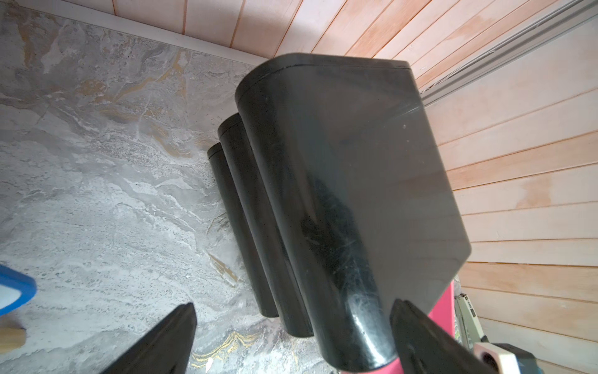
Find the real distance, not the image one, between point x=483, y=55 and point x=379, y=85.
Approximately 53.6 centimetres
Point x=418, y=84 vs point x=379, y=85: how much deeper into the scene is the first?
Approximately 39.7 centimetres
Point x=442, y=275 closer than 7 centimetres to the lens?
Nope
